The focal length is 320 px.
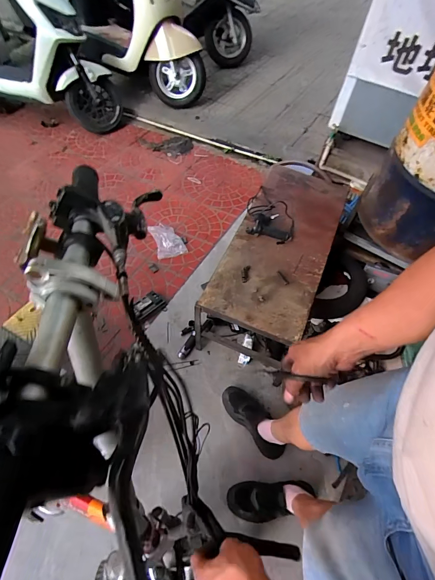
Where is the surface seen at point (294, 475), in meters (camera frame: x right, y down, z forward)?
(0.270, 0.646, 1.127)

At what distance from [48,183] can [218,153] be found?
110.5cm

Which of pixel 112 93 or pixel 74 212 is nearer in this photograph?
pixel 74 212

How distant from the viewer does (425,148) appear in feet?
3.660

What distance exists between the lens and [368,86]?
5.088 feet

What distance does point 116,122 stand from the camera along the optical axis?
91.59 inches

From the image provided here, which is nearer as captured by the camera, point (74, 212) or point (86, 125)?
point (74, 212)

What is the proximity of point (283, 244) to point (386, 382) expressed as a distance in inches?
28.24

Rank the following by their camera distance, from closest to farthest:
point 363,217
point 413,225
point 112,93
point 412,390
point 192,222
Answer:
point 412,390, point 413,225, point 363,217, point 192,222, point 112,93

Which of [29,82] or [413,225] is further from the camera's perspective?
[29,82]

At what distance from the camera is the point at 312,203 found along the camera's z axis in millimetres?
1298

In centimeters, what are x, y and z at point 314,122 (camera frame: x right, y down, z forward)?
(68.9, -119.3, 229.7)

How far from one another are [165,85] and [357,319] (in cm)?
246.8

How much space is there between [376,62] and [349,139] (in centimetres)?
35.6

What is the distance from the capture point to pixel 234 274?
1.116m

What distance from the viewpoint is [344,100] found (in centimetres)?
164.1

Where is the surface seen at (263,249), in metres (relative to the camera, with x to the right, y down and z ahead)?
(0.169, -0.148, 1.176)

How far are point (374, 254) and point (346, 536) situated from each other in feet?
4.052

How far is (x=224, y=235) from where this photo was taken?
5.566 ft

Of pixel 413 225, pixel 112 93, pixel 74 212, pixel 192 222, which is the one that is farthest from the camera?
pixel 112 93

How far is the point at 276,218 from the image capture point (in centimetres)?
122.8

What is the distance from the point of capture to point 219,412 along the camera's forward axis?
3.909 feet

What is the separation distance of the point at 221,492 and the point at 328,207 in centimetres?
111.4
